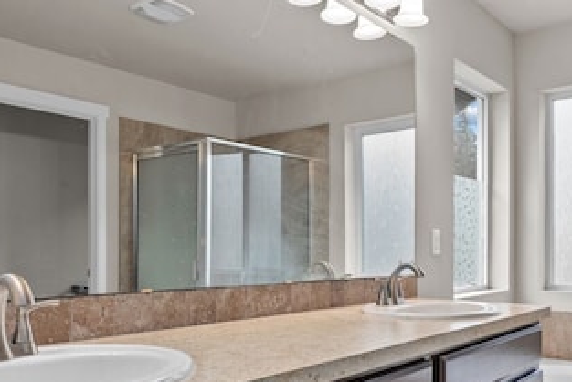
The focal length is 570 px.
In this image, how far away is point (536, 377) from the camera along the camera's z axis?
1.92m

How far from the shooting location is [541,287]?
3203mm

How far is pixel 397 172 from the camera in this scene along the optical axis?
2.29 metres

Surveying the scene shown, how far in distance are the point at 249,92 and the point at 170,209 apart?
1.62 ft

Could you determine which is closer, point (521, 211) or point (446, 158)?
point (446, 158)

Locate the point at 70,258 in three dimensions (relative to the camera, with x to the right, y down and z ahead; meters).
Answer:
(-0.48, 0.16, 1.32)

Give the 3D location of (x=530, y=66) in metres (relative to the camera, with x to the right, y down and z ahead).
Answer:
(1.46, -0.73, 3.34)

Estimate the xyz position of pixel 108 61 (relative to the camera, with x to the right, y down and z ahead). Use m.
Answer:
(-0.42, -0.31, 1.45)

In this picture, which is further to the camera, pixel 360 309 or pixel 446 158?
pixel 446 158

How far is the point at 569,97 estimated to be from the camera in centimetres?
329

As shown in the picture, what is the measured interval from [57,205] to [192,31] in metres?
0.65

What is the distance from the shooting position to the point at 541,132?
10.8ft

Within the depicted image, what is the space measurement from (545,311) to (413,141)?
2.83ft

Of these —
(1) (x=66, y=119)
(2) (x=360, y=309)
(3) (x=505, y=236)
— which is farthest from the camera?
(3) (x=505, y=236)

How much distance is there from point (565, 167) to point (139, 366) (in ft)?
9.74

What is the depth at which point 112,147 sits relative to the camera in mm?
1422

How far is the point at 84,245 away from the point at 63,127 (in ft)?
0.89

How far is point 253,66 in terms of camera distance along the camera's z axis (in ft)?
6.02

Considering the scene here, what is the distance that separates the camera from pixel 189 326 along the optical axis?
1.55m

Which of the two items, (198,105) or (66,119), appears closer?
(66,119)

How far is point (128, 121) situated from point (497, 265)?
2.45 metres

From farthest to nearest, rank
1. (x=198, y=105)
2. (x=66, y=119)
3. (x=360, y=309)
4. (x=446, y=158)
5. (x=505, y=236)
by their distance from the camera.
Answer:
1. (x=505, y=236)
2. (x=446, y=158)
3. (x=360, y=309)
4. (x=198, y=105)
5. (x=66, y=119)

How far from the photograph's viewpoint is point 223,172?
1.71 meters
